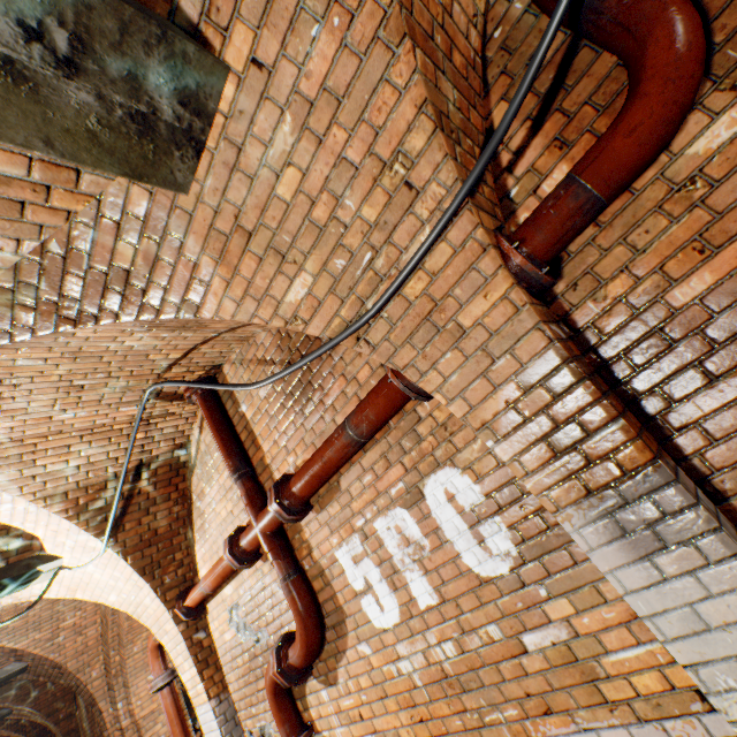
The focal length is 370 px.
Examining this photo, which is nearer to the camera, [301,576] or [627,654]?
[627,654]

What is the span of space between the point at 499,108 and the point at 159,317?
84.0 inches

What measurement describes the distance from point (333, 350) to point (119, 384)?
1919mm

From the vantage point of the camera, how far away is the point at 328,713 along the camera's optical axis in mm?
3020

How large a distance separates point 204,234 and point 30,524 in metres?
3.67

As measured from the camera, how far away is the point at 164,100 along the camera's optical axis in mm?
1400

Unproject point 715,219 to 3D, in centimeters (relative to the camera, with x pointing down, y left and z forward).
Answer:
(-55, -129, 137)

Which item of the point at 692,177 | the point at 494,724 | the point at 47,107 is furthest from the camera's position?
the point at 494,724

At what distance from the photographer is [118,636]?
6.78 m

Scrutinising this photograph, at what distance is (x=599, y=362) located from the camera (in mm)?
1636

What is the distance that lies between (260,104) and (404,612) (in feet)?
9.61

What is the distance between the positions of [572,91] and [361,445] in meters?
2.12

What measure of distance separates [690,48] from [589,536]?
1809 mm

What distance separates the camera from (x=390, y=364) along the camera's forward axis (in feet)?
6.34

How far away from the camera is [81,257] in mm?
1880

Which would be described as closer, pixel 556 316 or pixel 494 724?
pixel 556 316

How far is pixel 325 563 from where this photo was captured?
292cm

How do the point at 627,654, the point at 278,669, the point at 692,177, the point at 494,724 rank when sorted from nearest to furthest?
the point at 692,177, the point at 627,654, the point at 494,724, the point at 278,669

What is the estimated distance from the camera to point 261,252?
1.87m

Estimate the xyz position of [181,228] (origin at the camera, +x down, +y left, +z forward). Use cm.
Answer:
(-69, 93, 183)

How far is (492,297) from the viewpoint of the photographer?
1604 mm

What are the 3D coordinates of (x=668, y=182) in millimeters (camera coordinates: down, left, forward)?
(-729, -1176, 1444)

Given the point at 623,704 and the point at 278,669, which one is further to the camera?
the point at 278,669
